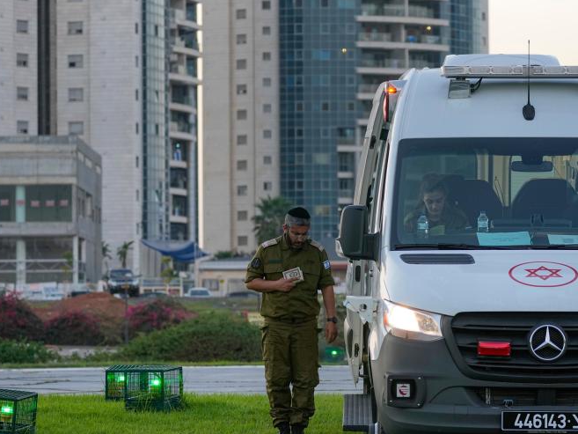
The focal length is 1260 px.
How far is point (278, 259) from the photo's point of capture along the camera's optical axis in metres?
11.0

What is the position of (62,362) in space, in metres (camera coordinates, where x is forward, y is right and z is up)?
(29.13, -5.23, -3.35)

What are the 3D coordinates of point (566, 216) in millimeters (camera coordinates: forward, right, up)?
(8396, 1858, 6)

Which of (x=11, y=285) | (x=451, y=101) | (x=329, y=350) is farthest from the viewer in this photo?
(x=11, y=285)

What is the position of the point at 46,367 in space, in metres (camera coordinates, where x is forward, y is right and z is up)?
(25.72, -4.94, -3.06)

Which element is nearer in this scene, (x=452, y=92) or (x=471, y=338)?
(x=471, y=338)

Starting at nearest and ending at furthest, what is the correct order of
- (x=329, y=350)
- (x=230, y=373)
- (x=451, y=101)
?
(x=451, y=101)
(x=329, y=350)
(x=230, y=373)

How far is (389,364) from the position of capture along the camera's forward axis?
7655 millimetres

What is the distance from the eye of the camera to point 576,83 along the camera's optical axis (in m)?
8.91

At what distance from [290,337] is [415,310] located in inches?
136

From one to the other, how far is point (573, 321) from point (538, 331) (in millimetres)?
219

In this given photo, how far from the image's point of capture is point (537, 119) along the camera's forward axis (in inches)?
344

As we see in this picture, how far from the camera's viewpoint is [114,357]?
2978cm

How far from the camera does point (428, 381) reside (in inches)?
295

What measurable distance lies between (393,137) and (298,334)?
2716mm

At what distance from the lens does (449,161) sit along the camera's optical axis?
28.4 feet

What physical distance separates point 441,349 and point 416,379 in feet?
0.79

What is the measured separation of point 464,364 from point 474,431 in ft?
1.31

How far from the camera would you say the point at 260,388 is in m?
18.3

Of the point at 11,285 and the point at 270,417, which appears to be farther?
the point at 11,285

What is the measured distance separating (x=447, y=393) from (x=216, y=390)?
10637mm

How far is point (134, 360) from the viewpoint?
2960 centimetres

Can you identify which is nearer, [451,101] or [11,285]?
[451,101]
